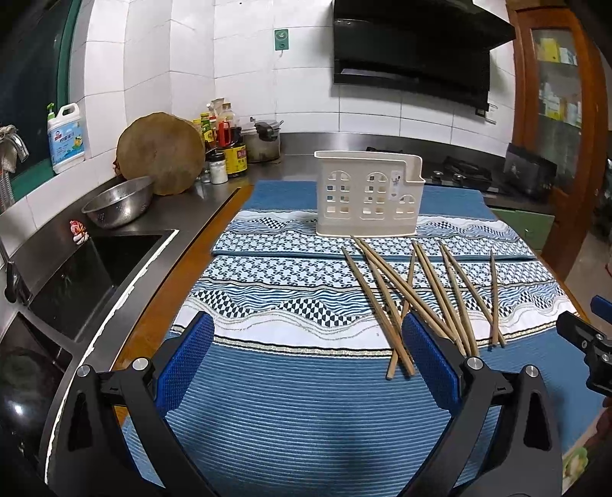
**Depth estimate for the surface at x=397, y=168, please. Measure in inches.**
13.6 inches

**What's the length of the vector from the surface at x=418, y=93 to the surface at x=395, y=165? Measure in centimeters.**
101.7 centimeters

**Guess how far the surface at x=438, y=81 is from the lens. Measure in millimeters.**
854 millimeters

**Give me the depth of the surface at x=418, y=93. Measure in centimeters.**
95.5 centimeters

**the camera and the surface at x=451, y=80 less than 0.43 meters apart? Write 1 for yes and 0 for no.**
0

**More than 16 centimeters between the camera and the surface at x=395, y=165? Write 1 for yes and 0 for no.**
1

